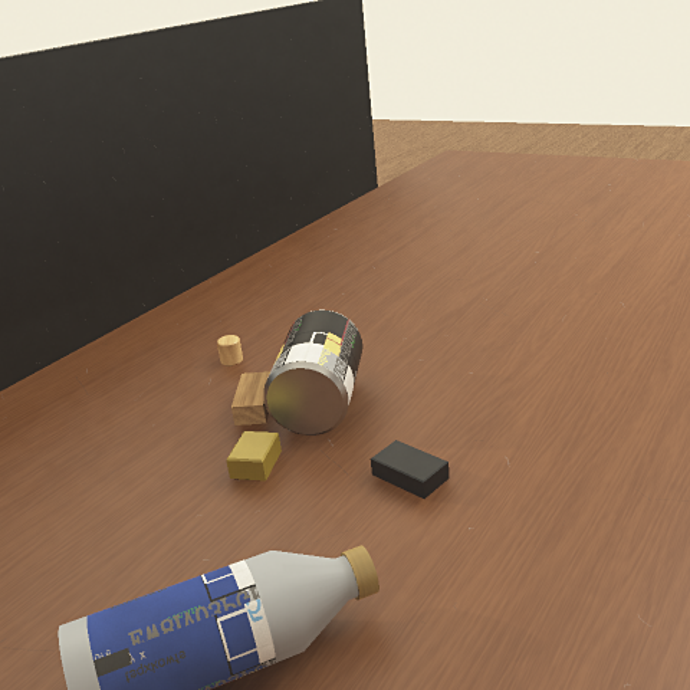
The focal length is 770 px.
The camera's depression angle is 27 deg.
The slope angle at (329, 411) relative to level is 90 deg.
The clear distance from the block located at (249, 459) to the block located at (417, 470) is 84 millimeters.
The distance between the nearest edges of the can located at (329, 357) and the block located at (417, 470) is 54 millimeters.
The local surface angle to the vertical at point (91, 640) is 78 deg.
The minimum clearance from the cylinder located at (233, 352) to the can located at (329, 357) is 74 millimeters.
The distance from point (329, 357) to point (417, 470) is 131 millimeters.
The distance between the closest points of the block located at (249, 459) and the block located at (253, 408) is 42 millimeters.
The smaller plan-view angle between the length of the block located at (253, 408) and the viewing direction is 5 deg.
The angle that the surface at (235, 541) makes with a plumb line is 90 deg.
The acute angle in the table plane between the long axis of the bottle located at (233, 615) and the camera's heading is 70 deg.
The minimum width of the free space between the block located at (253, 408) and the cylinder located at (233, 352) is 59 millimeters.
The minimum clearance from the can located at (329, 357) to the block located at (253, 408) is 11 millimeters.
